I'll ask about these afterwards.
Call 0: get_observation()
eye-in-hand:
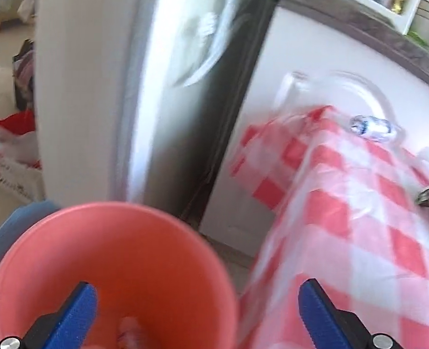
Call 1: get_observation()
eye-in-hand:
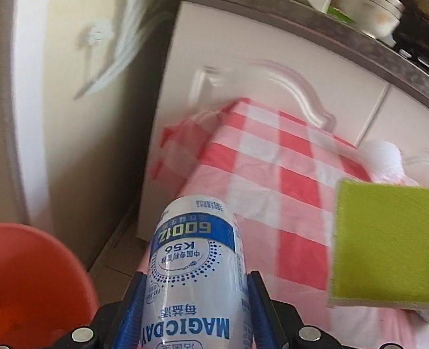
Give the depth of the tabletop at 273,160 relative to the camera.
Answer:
Roughly 366 millimeters.
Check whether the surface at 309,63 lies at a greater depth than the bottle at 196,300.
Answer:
Yep.
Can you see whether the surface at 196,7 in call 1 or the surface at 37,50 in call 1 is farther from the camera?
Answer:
The surface at 196,7 in call 1.
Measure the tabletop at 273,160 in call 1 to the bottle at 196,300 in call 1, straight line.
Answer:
Roughly 298 millimeters.
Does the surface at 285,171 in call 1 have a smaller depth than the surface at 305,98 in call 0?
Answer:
Yep.
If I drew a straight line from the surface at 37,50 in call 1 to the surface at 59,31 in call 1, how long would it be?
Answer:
Roughly 88 millimeters.
